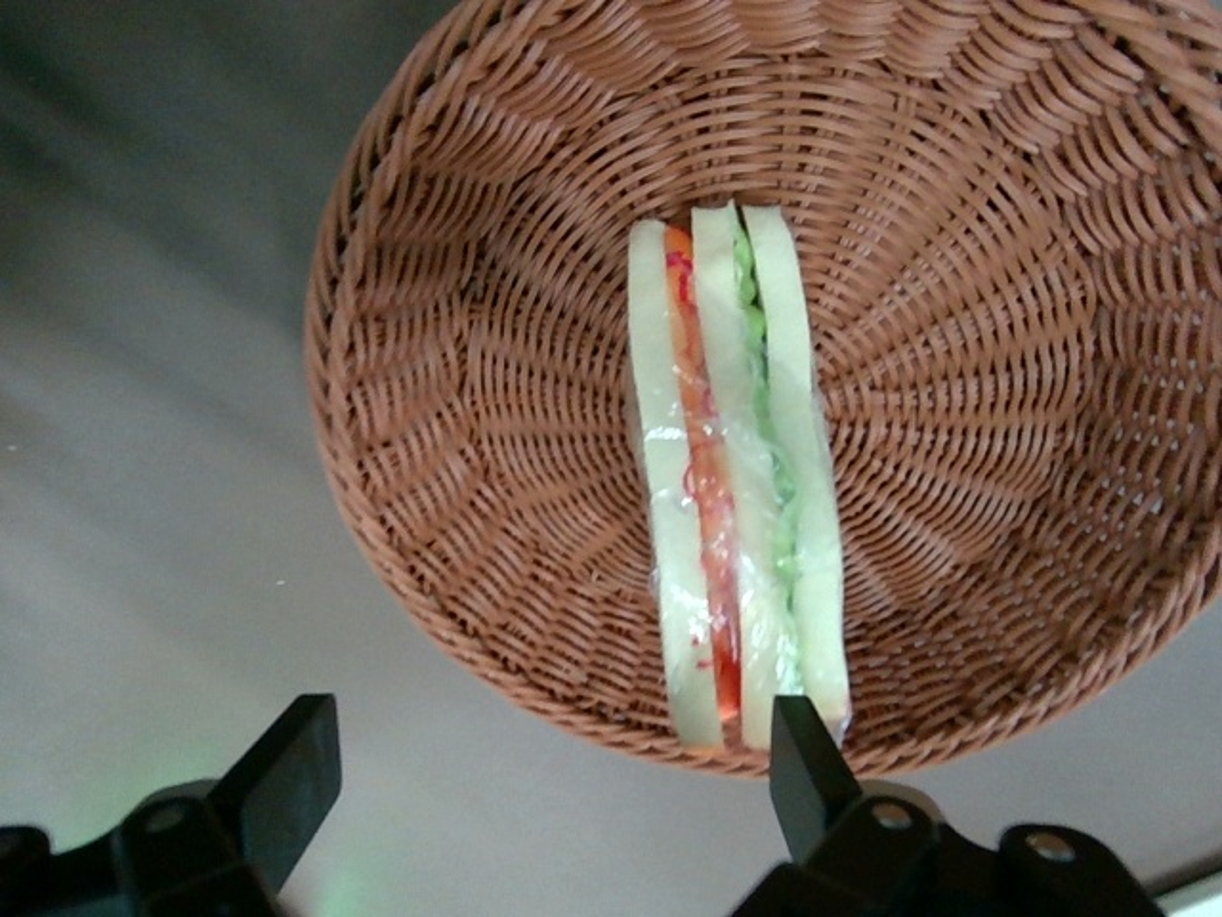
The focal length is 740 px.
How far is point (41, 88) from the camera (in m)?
0.26
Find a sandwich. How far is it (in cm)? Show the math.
Location: (736, 457)
Edge pixels: (648, 487), (830, 467)
Apparent size = sqrt((830 - 648)**2 + (487 - 467)**2) = 183 px
Actual size ~ 5.0 cm
Distance = focal length * actual size / apparent size = 740 * 5.0 / 183 = 20.2 cm
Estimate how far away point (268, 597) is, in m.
0.37
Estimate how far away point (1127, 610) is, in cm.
23.9
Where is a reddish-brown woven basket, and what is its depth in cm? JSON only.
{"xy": [990, 170], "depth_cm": 21.6}
